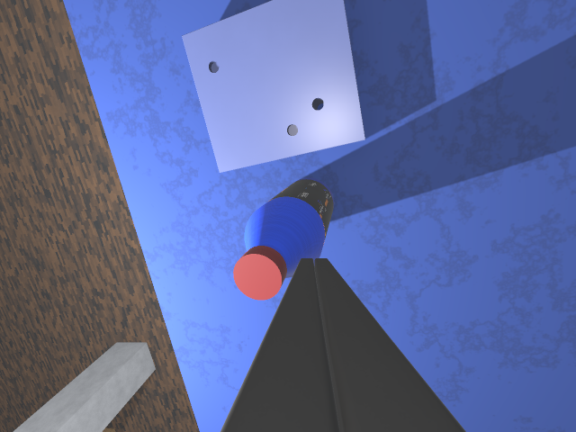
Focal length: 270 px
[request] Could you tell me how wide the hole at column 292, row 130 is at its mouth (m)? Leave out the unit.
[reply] 0.012
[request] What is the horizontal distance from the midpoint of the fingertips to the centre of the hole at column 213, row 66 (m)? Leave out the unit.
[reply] 0.185
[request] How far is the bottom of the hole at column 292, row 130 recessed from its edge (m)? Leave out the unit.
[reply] 0.006
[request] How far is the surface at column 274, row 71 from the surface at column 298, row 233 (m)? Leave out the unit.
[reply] 0.180
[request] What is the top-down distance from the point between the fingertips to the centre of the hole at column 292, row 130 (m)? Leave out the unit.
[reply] 0.081
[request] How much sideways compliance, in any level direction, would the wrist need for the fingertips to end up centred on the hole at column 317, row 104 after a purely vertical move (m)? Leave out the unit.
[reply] 0.093
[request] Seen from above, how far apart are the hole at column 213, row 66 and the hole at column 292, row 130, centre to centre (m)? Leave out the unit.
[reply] 0.106
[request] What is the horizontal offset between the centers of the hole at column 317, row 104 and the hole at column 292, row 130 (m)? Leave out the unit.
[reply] 0.036
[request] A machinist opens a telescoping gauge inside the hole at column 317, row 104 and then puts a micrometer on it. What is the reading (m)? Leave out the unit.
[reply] 0.012
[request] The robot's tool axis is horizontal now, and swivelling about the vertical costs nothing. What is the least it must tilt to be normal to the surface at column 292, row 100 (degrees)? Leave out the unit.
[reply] 90
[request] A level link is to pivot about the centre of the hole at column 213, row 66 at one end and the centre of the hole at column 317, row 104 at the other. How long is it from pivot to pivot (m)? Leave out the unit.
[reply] 0.117
